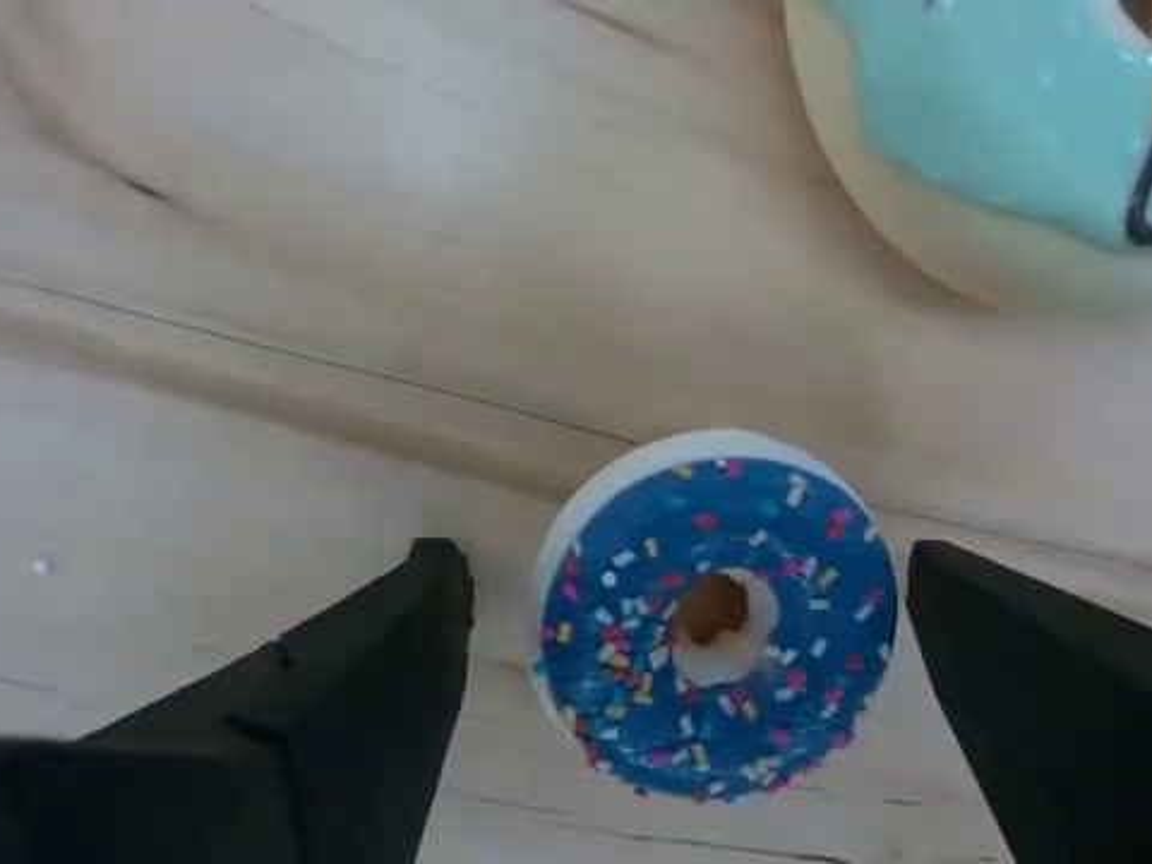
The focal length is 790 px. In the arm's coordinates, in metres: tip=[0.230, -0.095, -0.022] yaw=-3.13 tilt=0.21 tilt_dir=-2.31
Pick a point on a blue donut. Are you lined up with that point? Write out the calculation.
Blue donut: at (718, 742)
Going straight down, the gripper lands at: (693, 574)
Gap right in the picture ≈ -0.003 m
Gap up in the picture ≈ -0.011 m
Picture right, in the arm's axes = (cos(yaw), sin(yaw)) = (cos(-3.13), sin(-3.13)) = (-1.000, -0.012)
Picture up, in the arm's axes = (-sin(yaw), cos(yaw)) = (0.012, -1.000)
Move = gap right × picture right + gap up × picture up = -0.003 × (-1.000, -0.012) + (-0.011) × (0.012, -1.000) = (0.003, 0.011) m
Goal = tip + move = (0.230, -0.095) + (0.003, 0.011) = (0.233, -0.084) m
Length of the move = √(0.003² + 0.011²) = 0.011 m
Lined up (within 0.02 m)? 0.011 < 0.02, so yes
